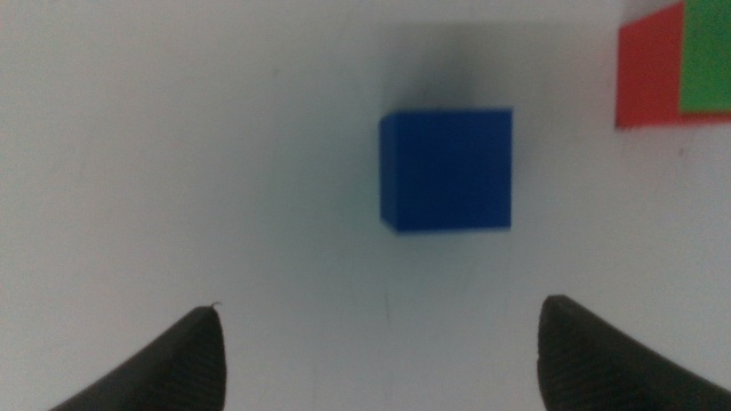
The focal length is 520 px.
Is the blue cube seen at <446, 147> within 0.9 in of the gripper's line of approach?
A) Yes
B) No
B
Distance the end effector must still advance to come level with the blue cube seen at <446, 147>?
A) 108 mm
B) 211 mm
A
